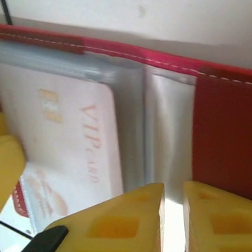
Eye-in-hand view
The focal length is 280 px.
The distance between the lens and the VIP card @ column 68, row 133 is 0.097 meters.
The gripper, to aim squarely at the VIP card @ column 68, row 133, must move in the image up.
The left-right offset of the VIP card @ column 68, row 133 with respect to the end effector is 0.037 meters to the left.
